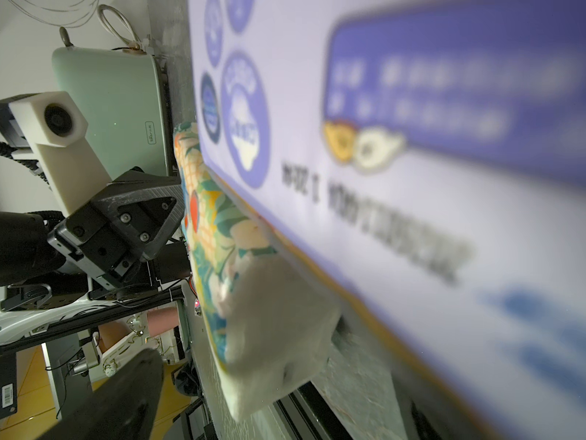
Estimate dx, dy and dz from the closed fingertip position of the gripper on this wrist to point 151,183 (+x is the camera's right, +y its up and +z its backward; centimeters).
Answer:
(-10.7, 7.8, -9.4)

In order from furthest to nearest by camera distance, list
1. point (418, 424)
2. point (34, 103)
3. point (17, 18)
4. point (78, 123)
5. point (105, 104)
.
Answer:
point (17, 18) > point (105, 104) > point (78, 123) > point (34, 103) > point (418, 424)

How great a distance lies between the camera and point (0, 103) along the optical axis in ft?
0.482

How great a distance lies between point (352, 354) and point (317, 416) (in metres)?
0.073

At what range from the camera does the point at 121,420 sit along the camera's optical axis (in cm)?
6.8

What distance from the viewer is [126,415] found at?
70 millimetres

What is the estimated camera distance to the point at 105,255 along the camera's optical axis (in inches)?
7.56

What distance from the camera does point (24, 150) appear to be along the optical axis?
16.5 cm

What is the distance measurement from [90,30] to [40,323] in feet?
1.849

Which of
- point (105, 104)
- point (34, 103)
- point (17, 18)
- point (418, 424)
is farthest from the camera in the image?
point (17, 18)

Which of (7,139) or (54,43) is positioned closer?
(7,139)

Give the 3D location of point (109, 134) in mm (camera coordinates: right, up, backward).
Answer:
(-324, 141, -410)

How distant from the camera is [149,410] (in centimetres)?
8.2

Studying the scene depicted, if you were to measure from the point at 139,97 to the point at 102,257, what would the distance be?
0.341 meters

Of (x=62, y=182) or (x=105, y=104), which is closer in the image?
(x=62, y=182)

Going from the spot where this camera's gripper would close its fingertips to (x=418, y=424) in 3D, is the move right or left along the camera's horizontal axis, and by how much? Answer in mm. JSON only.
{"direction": "right", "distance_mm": 32}

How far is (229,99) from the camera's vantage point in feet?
0.170

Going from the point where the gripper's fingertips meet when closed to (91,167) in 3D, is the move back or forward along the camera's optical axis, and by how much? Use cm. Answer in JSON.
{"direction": "forward", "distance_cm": 10.0}

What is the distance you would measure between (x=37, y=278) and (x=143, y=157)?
0.895ft

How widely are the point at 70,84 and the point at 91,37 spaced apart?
0.838ft

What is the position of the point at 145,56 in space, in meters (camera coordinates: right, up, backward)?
(-0.264, 0.271, -0.420)

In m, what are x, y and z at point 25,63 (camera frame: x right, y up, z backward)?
(-0.554, 0.301, -0.468)

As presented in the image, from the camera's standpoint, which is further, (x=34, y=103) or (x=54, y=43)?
(x=54, y=43)

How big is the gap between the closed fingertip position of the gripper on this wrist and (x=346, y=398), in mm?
68

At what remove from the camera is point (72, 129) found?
7.05 inches

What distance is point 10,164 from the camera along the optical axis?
489 millimetres

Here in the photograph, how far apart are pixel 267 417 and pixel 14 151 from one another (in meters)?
0.300
